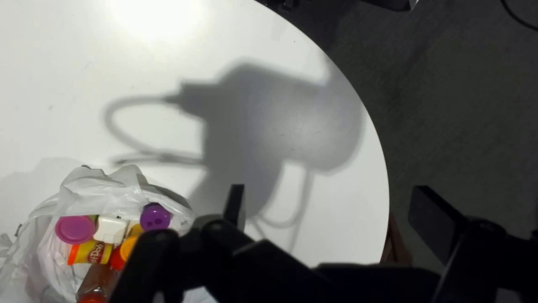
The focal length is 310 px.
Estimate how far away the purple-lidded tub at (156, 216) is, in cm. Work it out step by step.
Real span ≈ 4.7 cm
Edge pixels: (140, 218), (171, 213)
Span in pixels = √((171 - 140)² + (218 - 213)²) = 31 px
Distance from the camera = focal length · real span / span in pixels = 310 · 4.7 / 31 = 47.0 cm
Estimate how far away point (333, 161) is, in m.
0.593
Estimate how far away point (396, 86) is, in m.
1.559
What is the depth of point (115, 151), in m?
0.488
